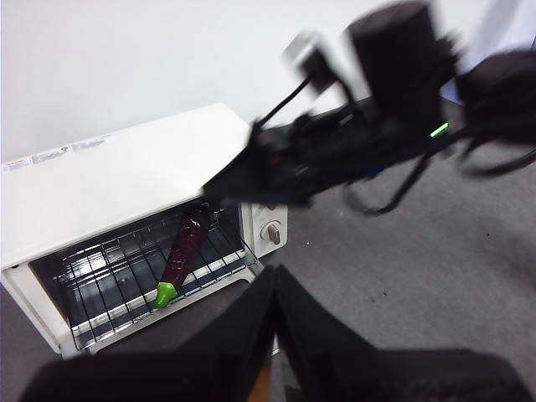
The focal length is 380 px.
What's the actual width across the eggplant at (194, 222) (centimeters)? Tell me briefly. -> roughly 3.4 centimeters
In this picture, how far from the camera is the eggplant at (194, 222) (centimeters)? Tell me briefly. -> Close to 54.9 centimeters.
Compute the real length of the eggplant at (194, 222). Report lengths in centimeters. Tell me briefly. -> About 15.5 centimeters, I think.
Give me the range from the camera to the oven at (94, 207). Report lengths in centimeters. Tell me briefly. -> 45.1 centimeters from the camera.
